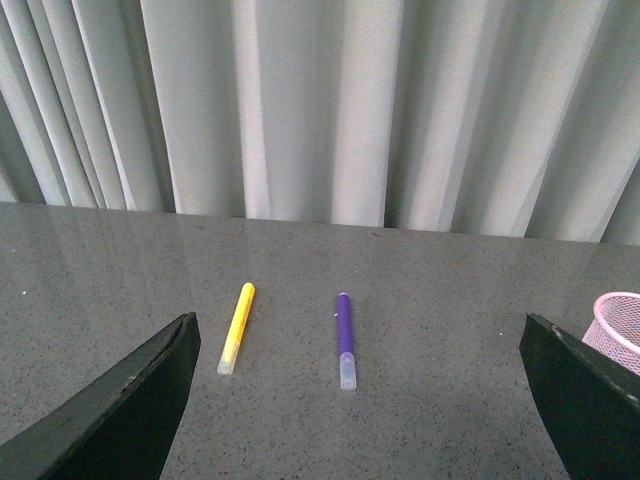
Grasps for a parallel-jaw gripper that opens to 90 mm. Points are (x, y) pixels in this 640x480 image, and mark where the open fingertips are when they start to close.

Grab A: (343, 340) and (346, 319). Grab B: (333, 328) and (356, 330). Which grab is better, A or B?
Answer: B

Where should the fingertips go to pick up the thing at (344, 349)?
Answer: [[329, 329], [360, 330]]

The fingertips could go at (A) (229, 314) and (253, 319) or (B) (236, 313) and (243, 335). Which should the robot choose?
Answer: A

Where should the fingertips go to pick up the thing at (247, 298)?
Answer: [[225, 320], [256, 322]]

